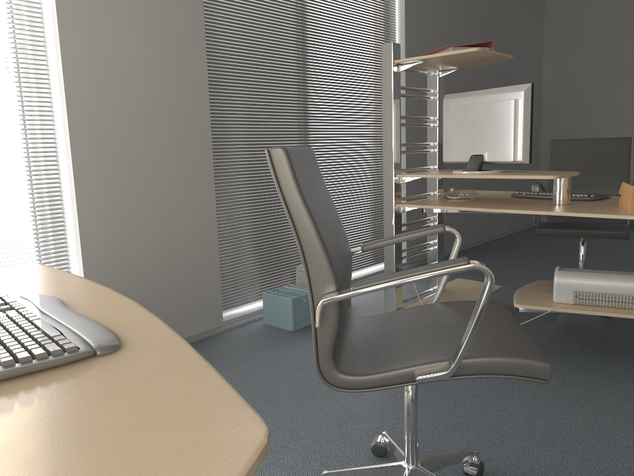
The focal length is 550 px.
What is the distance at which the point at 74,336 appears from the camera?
90 centimetres

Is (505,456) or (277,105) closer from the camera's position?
(505,456)

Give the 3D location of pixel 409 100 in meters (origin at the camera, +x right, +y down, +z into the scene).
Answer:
(0.77, -1.14, 4.54)

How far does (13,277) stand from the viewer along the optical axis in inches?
56.8

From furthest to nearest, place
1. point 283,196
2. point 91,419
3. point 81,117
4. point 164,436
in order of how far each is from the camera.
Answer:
point 81,117, point 283,196, point 91,419, point 164,436

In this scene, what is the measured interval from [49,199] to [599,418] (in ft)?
8.28

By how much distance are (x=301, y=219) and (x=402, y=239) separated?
22.0 inches

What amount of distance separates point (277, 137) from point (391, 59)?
3.24 feet

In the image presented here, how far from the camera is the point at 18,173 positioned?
2.50m

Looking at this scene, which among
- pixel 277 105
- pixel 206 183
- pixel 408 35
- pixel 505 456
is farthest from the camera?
pixel 408 35

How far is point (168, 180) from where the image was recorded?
288 cm

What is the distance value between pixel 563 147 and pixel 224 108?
87.8 inches

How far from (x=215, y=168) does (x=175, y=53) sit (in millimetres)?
666

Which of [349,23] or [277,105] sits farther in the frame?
[349,23]

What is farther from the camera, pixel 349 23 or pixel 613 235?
pixel 349 23

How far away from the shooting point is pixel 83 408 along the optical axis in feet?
2.23

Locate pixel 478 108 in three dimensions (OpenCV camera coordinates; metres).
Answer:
(0.81, -0.65, 2.76)

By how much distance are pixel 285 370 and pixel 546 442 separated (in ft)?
3.89

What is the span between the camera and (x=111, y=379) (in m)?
0.77

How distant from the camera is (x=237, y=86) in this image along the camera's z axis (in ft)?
10.7

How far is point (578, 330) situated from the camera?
3.04 metres

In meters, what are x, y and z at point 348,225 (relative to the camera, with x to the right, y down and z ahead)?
(0.24, -0.10, 4.17)

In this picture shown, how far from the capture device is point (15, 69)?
2457 mm
